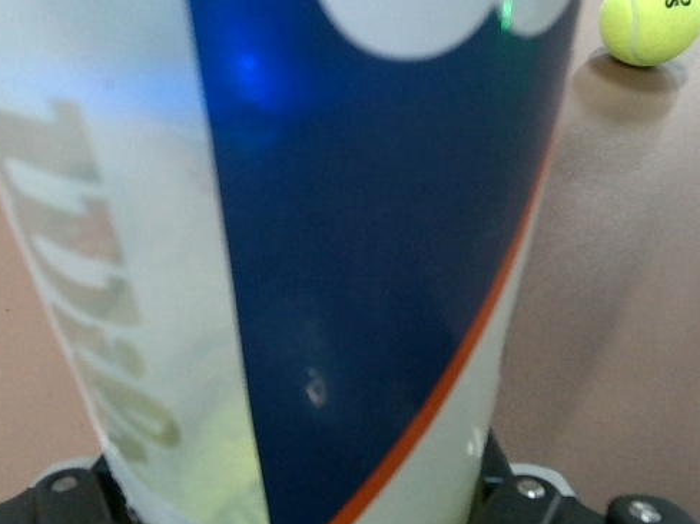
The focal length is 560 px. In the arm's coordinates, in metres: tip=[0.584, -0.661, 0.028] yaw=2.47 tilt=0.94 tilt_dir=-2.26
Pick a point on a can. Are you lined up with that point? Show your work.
Can: at (261, 108)
Going straight down, the gripper lands at: (318, 490)
Gap right in the image ≈ 0.000 m
Gap up in the image ≈ -0.034 m (measured parallel to the ground, though from here the point appears above the landing spot)
Image right, in the arm's axes = (cos(yaw), sin(yaw)) = (cos(2.47), sin(2.47)) = (-0.783, 0.622)
Image up, in the arm's axes = (-sin(yaw), cos(yaw)) = (-0.622, -0.783)
Move = gap right · image right + gap up · image up = 0.000 · (-0.783, 0.622) + (-0.034) · (-0.622, -0.783) = (0.021, 0.027) m
Target = tip + move = (0.584, -0.661) + (0.021, 0.027) = (0.605, -0.634) m
Length of the move = √(0.021² + 0.027²) = 0.034 m
Lined up (within 0.02 m)? 0.034 ≥ 0.02, so no
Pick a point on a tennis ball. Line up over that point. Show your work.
Tennis ball: at (654, 7)
Going straight down, the gripper lands at: (318, 490)
Gap right in the image ≈ 0.214 m
Gap up in the image ≈ 0.287 m
Image right, in the arm's axes = (cos(yaw), sin(yaw)) = (cos(2.47), sin(2.47)) = (-0.783, 0.622)
Image up, in the arm's axes = (-sin(yaw), cos(yaw)) = (-0.622, -0.783)
Move = gap right · image right + gap up · image up = 0.214 · (-0.783, 0.622) + 0.287 · (-0.622, -0.783) = (-0.346, -0.092) m
Target = tip + move = (0.584, -0.661) + (-0.346, -0.092) = (0.238, -0.753) m
Length of the move = √((-0.346)² + (-0.092)²) = 0.358 m
Lined up before the move (within 0.02 m)? 0.358 ≥ 0.02, so no
